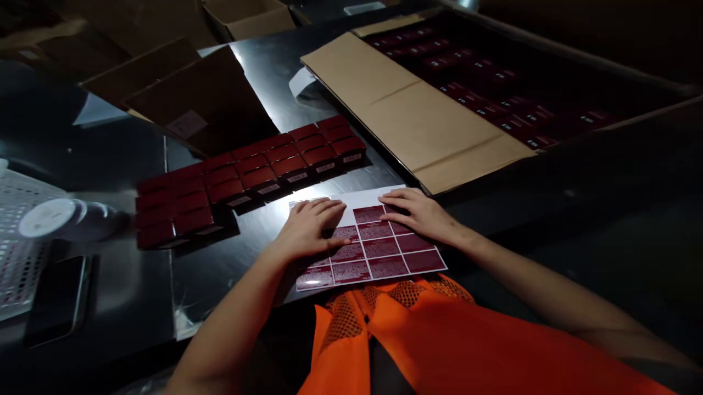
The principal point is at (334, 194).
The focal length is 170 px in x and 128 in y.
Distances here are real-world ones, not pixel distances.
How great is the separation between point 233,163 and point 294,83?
0.375 meters

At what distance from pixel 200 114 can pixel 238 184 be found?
18.5 centimetres

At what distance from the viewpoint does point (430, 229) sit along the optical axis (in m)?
0.263

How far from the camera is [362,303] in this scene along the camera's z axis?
300 millimetres

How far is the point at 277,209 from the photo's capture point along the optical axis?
0.357 m

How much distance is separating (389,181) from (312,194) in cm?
16.7

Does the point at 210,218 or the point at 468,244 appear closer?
the point at 468,244

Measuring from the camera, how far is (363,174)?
37.8cm

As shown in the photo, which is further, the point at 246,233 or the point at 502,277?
the point at 246,233

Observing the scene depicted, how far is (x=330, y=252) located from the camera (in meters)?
0.308

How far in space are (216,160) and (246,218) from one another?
0.169m

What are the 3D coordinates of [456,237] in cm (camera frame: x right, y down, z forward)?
(17.6, 8.3, 24.9)

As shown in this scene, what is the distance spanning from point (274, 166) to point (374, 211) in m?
0.223

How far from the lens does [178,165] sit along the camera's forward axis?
43.3 cm

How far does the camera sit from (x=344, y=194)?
0.360 meters

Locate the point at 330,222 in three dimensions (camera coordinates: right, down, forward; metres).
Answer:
(-0.007, 0.069, 0.313)

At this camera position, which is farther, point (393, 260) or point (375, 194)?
point (375, 194)

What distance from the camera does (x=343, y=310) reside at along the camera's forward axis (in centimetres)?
29.8

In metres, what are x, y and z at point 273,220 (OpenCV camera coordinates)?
(-0.124, 0.070, 0.347)

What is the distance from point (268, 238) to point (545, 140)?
57.9 centimetres

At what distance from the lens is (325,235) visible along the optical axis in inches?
12.50
